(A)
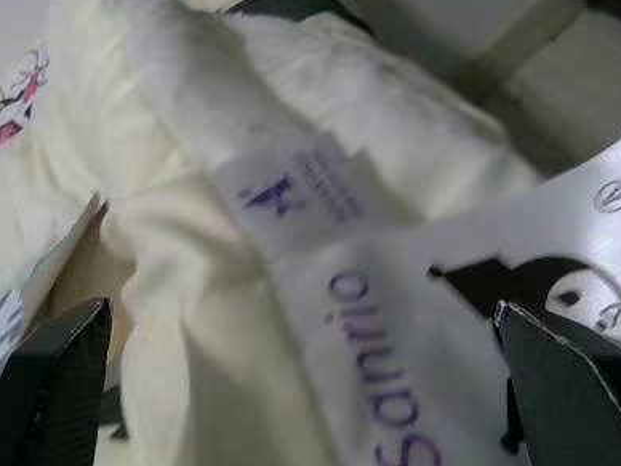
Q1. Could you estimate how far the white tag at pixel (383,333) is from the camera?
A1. Somewhere near 13.6 cm.

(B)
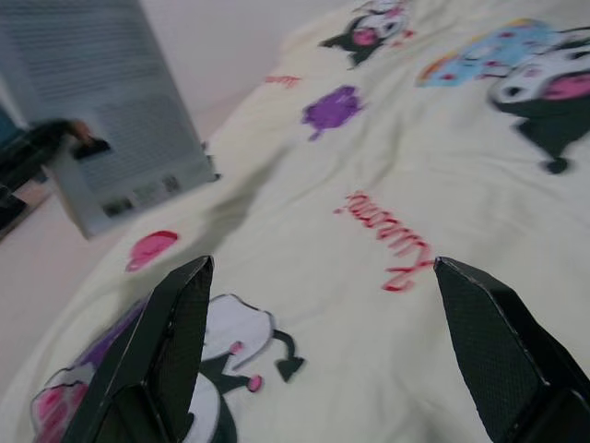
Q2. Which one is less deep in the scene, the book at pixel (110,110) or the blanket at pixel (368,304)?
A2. The blanket, by the look of it.

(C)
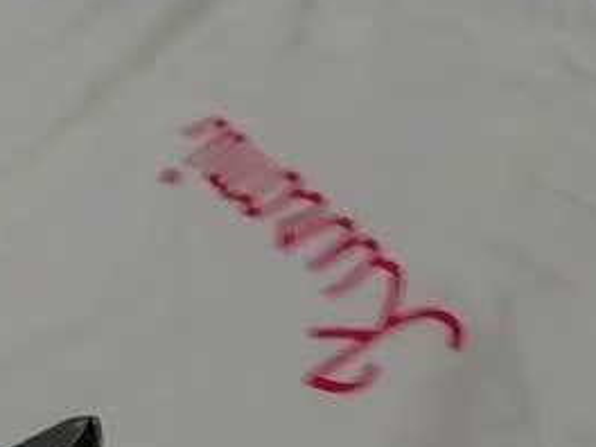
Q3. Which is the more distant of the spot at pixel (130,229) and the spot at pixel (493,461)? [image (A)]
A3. the spot at pixel (130,229)

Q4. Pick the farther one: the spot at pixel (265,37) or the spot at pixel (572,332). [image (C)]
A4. That's the spot at pixel (265,37).

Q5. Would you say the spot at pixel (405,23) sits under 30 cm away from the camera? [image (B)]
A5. no

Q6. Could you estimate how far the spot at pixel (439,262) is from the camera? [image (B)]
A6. Depth: 11.2 cm.

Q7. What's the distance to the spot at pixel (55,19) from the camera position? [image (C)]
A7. Approximately 42.2 cm.

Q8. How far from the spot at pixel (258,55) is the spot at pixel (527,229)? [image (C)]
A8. It comes to 14.3 cm.

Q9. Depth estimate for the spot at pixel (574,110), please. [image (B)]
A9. That's 29.4 cm.

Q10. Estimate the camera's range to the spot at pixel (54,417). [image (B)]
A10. The depth is 32.5 cm.

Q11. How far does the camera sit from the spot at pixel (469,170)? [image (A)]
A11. Estimated at 18.1 cm.

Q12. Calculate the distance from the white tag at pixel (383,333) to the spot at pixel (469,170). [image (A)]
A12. I'd say 6.5 cm.

